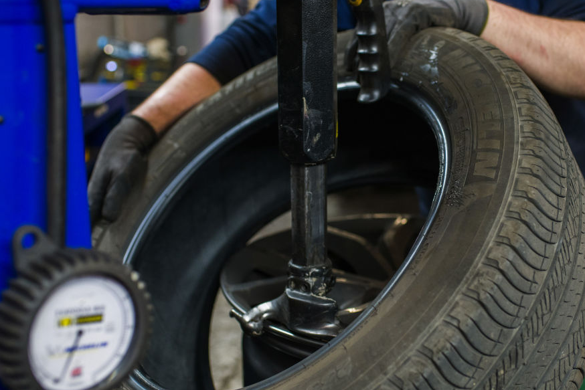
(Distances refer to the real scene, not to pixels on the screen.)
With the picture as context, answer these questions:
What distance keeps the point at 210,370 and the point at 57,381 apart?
34.0 inches

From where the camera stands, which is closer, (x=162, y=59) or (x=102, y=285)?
(x=102, y=285)

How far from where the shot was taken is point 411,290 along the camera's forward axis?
2.28ft

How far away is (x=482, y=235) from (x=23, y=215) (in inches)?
18.7

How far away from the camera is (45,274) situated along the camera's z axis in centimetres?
46

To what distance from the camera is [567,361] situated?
726mm

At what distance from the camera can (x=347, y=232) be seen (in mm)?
1492

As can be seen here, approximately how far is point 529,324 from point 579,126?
2.62ft

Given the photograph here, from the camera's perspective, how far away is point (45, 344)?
468mm

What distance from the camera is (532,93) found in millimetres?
823

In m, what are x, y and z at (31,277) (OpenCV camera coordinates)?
(-0.19, 0.06, 0.46)

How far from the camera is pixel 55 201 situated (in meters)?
0.50

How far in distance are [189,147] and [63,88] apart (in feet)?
2.24

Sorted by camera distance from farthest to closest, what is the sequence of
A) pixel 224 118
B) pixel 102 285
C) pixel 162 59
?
1. pixel 162 59
2. pixel 224 118
3. pixel 102 285

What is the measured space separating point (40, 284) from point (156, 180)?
0.74 metres

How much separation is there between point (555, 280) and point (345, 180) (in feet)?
2.09

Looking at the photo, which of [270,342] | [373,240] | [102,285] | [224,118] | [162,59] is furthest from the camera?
[162,59]

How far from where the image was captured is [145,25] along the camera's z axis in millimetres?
5755

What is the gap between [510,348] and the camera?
66 centimetres

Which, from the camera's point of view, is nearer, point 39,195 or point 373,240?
point 39,195

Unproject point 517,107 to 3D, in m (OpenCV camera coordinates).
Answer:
(0.29, -0.11, 0.80)

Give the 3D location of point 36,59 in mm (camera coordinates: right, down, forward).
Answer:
(-206, -109, 502)

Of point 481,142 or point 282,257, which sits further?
point 282,257
